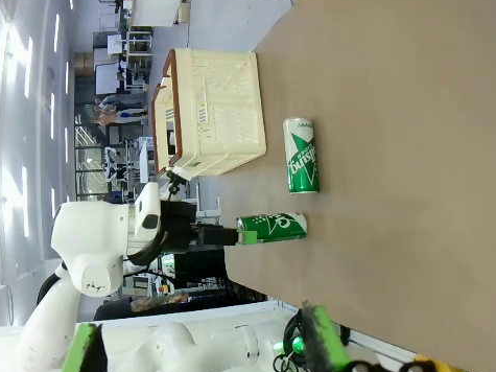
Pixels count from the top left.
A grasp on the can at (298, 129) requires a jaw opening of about 4.9 centimeters.
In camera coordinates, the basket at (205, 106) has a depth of 81.0 centimeters.
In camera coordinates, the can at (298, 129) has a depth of 61.7 centimeters.
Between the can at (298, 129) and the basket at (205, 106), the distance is 26.8 centimeters.
